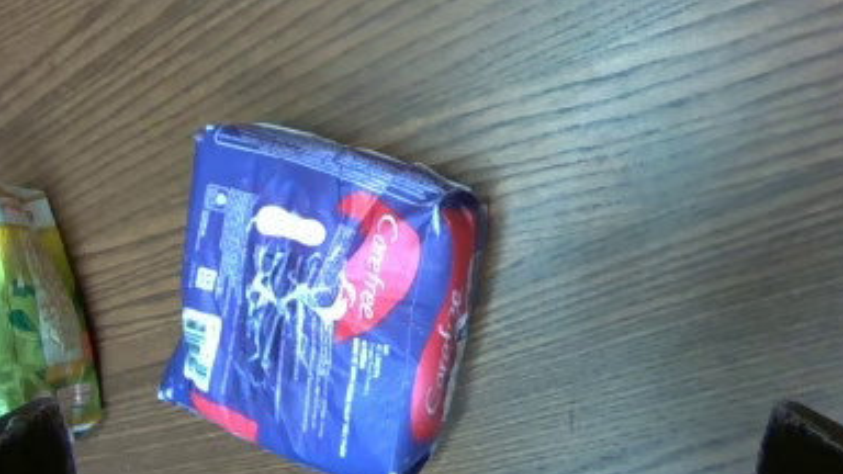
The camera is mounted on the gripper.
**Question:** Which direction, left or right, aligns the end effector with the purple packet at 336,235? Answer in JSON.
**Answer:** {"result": "left"}

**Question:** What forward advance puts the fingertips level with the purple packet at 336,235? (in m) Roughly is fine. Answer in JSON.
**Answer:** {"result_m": 0.17}

